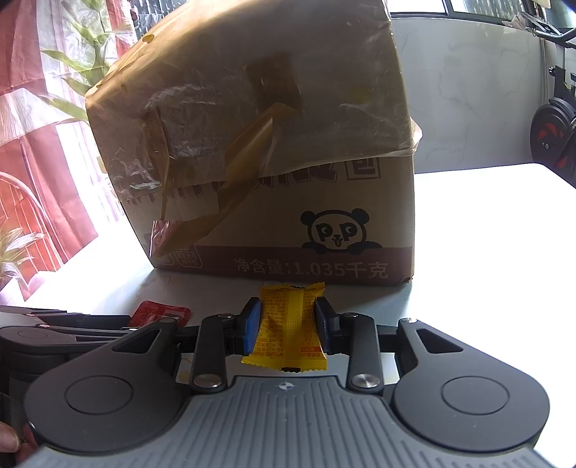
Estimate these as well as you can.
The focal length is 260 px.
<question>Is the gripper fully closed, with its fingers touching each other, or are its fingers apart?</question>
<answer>The gripper's fingers are apart, so it is not fully closed.</answer>
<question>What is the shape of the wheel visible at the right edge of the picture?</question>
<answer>Round</answer>
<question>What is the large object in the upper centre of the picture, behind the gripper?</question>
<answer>A cardboard box</answer>
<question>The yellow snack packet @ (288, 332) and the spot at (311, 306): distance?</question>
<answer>About 1.8 centimeters</answer>
